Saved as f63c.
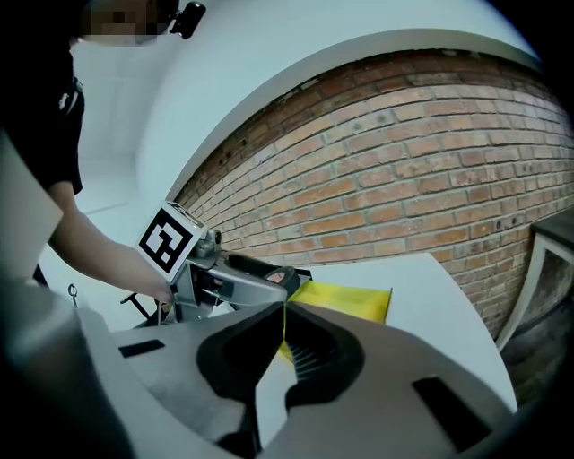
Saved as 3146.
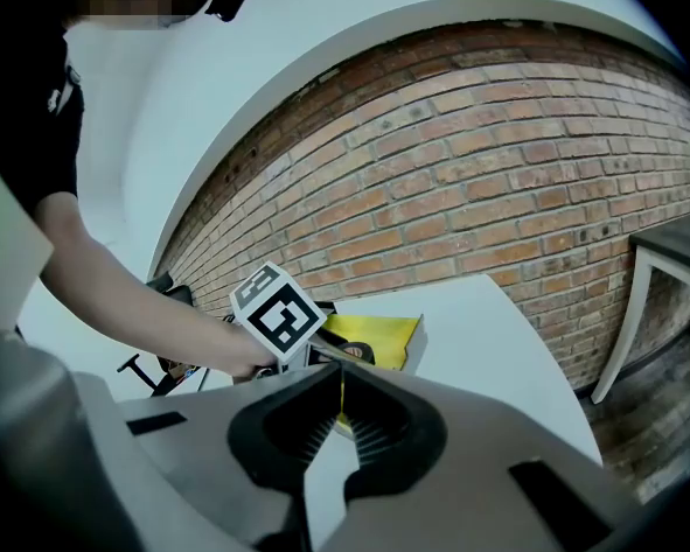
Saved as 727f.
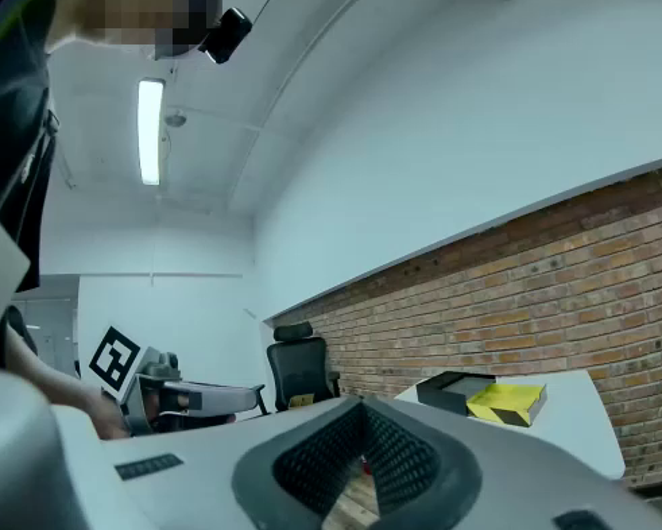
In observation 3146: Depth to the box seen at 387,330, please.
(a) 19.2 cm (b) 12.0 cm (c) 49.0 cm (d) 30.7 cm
d
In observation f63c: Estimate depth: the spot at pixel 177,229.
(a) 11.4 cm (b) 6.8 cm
a
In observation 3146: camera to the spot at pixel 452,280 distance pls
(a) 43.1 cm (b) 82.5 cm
a
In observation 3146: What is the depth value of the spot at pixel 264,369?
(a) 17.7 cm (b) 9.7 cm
a
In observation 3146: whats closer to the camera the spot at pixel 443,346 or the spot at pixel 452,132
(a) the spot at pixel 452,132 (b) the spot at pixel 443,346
b
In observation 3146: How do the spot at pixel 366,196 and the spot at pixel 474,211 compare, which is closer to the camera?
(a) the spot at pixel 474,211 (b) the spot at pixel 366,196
a
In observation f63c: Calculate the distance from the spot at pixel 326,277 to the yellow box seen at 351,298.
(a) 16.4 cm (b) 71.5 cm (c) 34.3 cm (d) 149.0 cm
a
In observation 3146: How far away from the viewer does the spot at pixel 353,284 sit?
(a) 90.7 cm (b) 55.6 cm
b
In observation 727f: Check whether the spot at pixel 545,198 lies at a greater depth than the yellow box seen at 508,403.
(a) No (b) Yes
b
